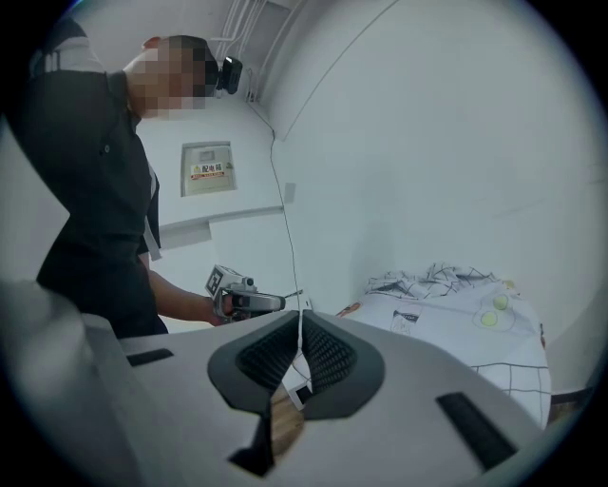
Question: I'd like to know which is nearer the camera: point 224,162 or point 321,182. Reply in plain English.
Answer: Point 321,182 is the nearer one.

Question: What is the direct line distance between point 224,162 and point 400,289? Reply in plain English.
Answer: It comes to 160.8 cm.

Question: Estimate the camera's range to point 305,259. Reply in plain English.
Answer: 129.2 cm, roughly.

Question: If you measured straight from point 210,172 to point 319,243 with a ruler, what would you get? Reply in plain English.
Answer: 113.3 cm

